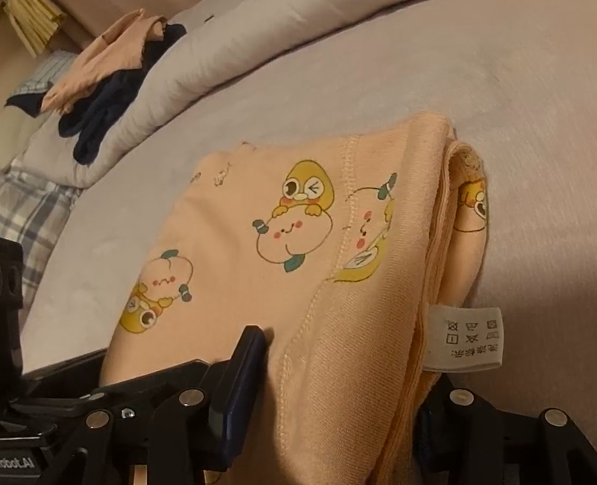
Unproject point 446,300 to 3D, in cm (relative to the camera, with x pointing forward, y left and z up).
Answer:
(8.4, -4.1, -1.6)

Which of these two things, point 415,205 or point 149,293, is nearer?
point 415,205

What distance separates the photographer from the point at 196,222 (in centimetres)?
14.8

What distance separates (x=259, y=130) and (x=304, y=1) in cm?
11.8

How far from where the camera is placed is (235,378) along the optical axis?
0.263 ft

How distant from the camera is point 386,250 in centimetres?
8.5

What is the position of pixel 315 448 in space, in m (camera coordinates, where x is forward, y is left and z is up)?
(0.065, -0.003, -0.048)

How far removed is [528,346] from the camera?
0.064 meters

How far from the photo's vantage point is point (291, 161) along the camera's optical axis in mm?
136

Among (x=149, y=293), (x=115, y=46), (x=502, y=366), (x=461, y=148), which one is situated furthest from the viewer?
(x=115, y=46)

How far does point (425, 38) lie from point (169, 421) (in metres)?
0.210

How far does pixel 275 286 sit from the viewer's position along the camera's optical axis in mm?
114

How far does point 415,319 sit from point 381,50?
168mm

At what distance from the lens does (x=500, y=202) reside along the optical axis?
0.274ft

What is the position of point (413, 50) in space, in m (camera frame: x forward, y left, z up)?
(0.152, -0.062, 0.108)

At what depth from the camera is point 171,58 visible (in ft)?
1.041

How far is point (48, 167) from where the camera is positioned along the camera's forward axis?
1.666ft

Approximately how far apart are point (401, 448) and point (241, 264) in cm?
8.8

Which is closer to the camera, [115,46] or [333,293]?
[333,293]

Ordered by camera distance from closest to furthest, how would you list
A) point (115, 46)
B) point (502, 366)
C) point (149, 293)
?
point (502, 366) < point (149, 293) < point (115, 46)

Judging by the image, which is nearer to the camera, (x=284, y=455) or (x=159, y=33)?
(x=284, y=455)

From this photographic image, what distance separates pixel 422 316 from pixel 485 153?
0.061 meters

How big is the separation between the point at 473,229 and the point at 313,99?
0.132 meters
